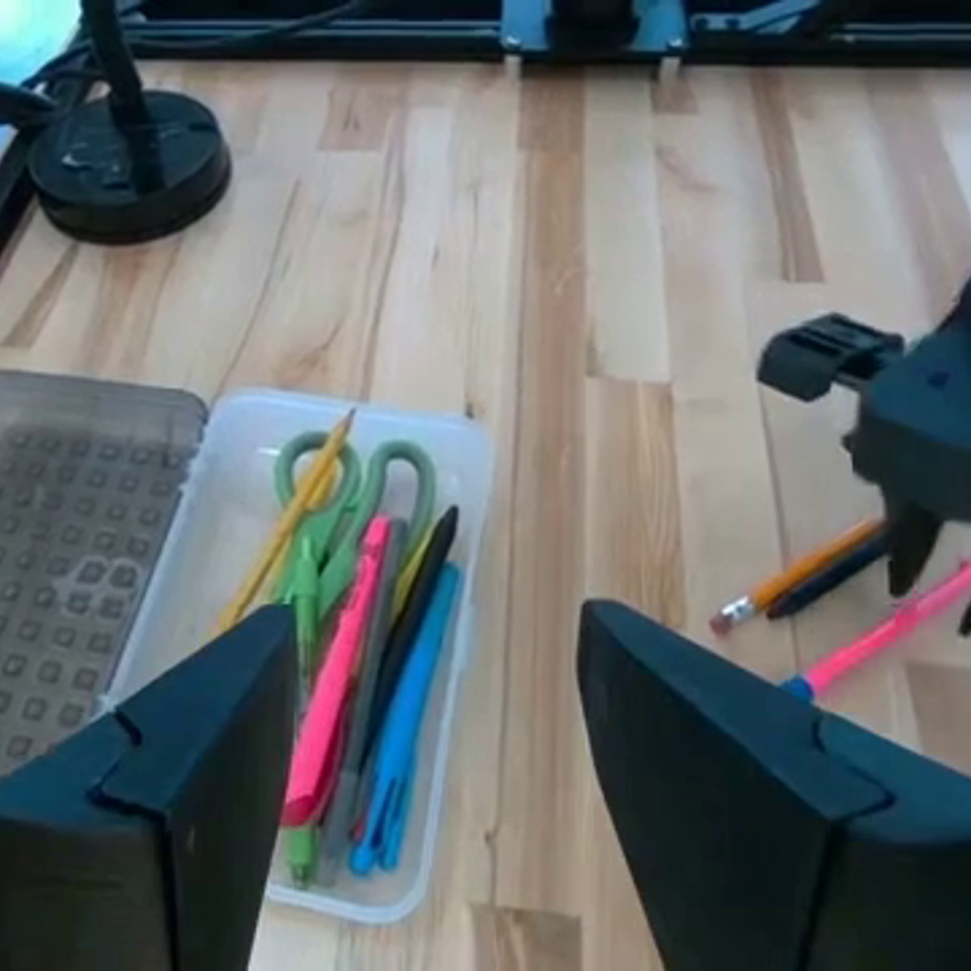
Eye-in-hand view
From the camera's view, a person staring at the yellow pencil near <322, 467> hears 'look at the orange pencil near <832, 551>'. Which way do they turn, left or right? Right
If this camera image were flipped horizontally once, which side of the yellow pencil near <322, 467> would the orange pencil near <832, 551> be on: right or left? Left
